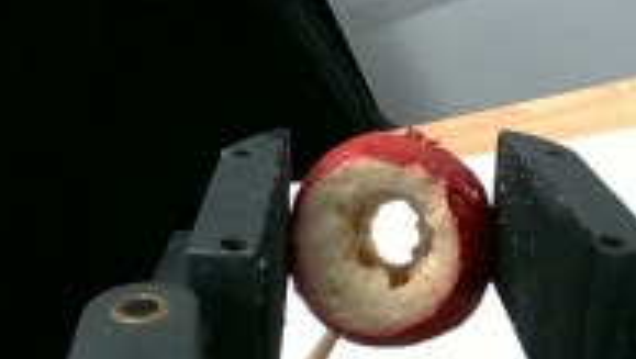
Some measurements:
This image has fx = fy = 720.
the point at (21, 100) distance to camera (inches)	52.1
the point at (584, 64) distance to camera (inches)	63.7
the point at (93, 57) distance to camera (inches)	56.1
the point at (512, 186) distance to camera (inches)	3.7
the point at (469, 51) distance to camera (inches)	69.3
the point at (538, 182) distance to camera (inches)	3.4
